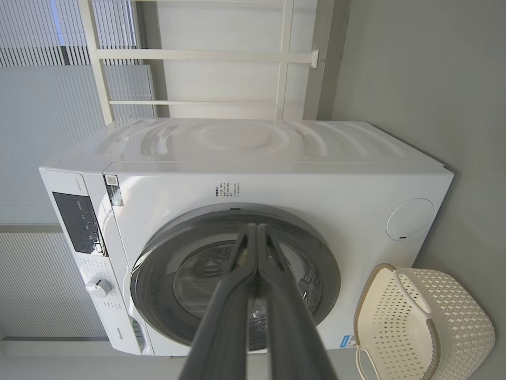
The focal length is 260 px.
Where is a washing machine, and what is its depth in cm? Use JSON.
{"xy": [164, 182], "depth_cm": 45.5}
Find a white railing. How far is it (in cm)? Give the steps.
Position in the image: (283, 57)
Edge pixels: (90, 62), (317, 55)
Apparent size = √((317 − 90)² + (62 − 55)²) = 227 px
Actual size ≈ 90.0 cm
Distance = focal length × actual size ÷ apparent size = 260 × 90.0 ÷ 227 = 103.1 cm
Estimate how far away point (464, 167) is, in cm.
48.7
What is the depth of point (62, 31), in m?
1.096
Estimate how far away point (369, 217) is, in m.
0.516
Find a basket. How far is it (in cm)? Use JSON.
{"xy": [443, 343], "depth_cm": 37.9}
